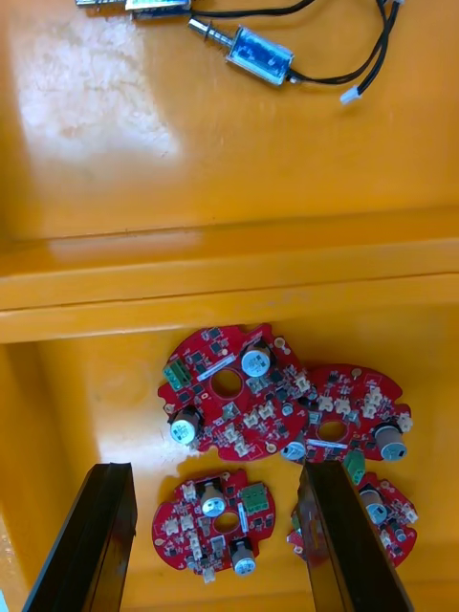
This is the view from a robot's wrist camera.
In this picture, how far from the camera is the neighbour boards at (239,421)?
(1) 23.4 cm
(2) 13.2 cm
(1) 23.4 cm

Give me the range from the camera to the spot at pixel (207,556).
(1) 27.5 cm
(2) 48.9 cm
(1) 27.5 cm

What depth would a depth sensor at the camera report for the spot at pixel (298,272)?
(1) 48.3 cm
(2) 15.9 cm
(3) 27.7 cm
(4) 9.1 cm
(2) 15.9 cm

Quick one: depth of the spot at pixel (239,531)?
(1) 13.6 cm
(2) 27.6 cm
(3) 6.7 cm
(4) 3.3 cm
(2) 27.6 cm

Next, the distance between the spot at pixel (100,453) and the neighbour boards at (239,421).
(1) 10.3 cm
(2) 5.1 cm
(1) 10.3 cm

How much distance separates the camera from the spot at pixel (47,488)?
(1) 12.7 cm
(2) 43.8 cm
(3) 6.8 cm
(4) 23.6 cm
(4) 23.6 cm

